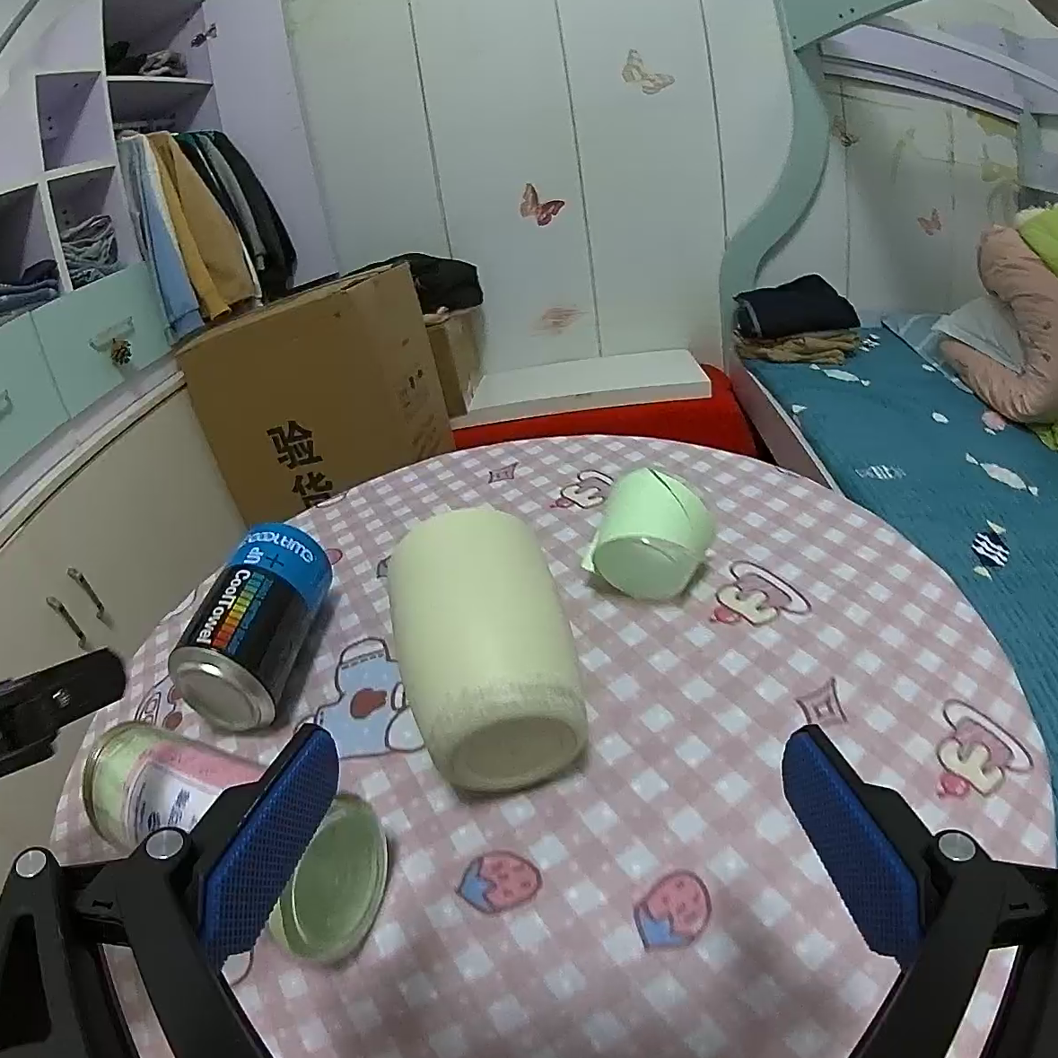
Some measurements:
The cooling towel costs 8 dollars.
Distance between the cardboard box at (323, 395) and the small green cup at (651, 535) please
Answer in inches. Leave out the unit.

34.6

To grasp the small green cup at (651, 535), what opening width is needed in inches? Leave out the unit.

2.2

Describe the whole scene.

A black gripper with blue pads reaches over a round table with a pink checked cloth, where several cylindrical containers lie on their sides. Behind it are cardboard boxes, an open wardrobe with hanging clothes, and a pale wall with butterfly decorations. On the right is a bed with a teal fish-patterned cover.

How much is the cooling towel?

8 dollars

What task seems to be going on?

A gripper seems to be about to pick up or sort the cylindrical items lying on a table.

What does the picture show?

A gripper is held over a pink checked table with several cylindrical containers on it, in a cluttered bedroom.

